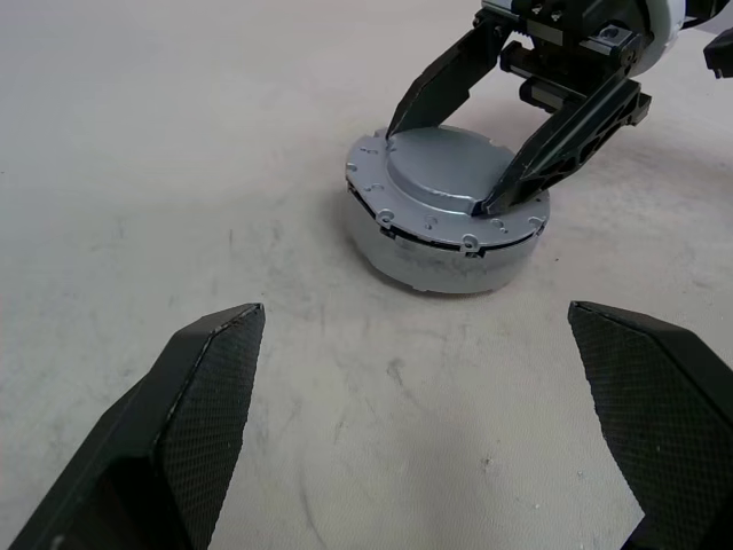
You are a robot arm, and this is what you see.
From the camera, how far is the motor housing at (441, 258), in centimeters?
18 cm or so.
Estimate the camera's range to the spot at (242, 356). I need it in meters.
About 0.09 m from the camera.
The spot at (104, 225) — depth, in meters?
Looks like 0.22 m.
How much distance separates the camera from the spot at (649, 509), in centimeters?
Its depth is about 7 cm.
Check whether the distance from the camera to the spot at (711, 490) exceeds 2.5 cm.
Yes.
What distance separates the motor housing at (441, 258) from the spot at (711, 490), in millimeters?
I get 128 mm.
